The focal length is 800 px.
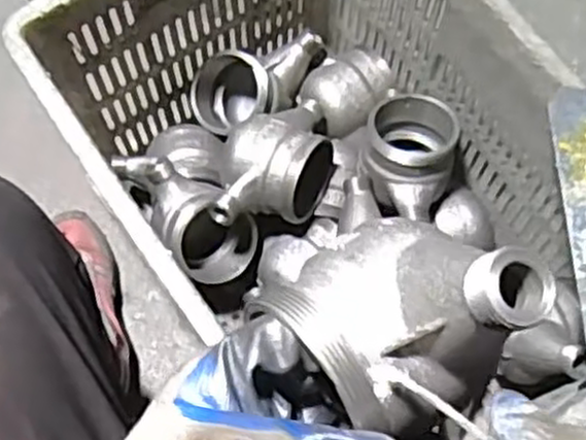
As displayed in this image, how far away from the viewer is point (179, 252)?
0.699 meters

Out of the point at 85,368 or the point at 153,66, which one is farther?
the point at 153,66

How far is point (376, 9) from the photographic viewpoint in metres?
0.763

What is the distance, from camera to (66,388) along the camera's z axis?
0.359 metres

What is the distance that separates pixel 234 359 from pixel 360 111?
20.89 inches

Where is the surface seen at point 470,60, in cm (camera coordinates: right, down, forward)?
(14.2, -12.6, 66.8)

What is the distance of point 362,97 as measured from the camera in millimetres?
787

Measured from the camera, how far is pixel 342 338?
0.919 feet

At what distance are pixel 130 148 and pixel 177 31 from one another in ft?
0.499

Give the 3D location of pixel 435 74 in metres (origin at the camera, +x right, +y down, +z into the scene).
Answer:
(0.125, -0.126, 0.731)

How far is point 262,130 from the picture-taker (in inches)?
27.35

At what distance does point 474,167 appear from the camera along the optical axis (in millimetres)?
756

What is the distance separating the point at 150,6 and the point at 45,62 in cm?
10.6

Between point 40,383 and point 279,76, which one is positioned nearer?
point 40,383

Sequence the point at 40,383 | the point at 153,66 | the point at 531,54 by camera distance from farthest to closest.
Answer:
1. the point at 153,66
2. the point at 531,54
3. the point at 40,383

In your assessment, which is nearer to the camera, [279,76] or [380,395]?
[380,395]

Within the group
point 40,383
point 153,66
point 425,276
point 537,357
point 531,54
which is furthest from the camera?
point 153,66

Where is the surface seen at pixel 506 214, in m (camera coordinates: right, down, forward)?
(0.196, -0.003, 0.752)

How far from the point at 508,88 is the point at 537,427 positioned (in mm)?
428

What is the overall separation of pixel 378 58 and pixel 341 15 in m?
0.061

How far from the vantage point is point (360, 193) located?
70.9 centimetres

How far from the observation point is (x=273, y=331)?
0.286 metres

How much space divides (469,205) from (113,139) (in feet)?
1.131
